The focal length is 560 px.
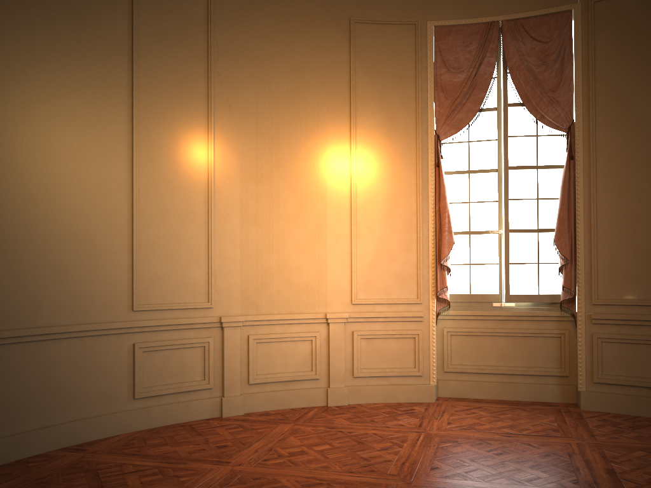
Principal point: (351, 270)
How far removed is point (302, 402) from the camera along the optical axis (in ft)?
17.5

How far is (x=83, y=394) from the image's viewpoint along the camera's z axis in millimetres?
4262

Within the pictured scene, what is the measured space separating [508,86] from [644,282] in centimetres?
226

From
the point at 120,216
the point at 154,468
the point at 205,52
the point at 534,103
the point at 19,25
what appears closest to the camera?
the point at 154,468

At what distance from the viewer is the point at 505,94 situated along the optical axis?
5542 mm

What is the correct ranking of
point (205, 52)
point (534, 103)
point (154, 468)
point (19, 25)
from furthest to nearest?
point (534, 103), point (205, 52), point (19, 25), point (154, 468)

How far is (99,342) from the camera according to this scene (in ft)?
14.3

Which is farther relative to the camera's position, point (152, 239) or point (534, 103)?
point (534, 103)

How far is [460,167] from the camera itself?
18.9 ft

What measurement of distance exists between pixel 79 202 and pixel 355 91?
2.75m

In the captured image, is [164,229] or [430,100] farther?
[430,100]

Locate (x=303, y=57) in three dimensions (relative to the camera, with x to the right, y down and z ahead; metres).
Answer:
(-0.46, -2.05, 5.42)

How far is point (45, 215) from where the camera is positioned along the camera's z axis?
405cm

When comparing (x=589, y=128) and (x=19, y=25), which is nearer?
(x=19, y=25)

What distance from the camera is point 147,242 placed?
15.3ft

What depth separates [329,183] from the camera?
18.0 feet

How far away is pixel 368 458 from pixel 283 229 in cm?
237

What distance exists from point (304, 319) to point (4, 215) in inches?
102

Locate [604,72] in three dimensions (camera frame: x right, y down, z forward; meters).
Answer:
(2.30, -1.80, 5.13)

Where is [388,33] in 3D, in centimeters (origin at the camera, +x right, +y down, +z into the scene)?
(36, -234, 559)

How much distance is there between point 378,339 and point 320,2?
131 inches

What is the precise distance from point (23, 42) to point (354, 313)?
343 cm

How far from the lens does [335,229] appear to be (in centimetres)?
548
